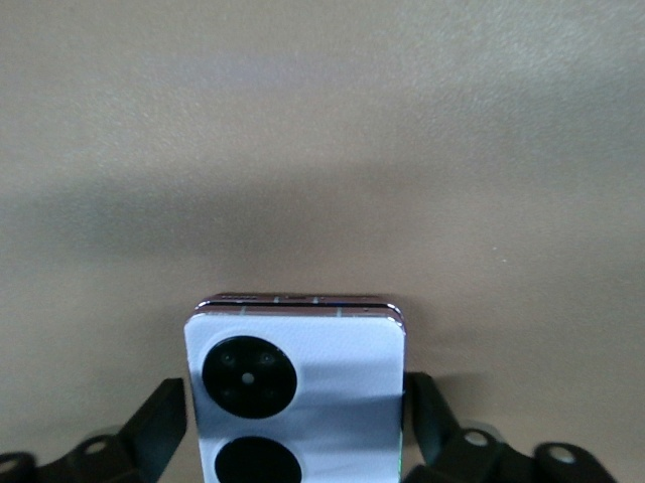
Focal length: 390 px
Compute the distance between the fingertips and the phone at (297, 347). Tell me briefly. approx 46 millimetres
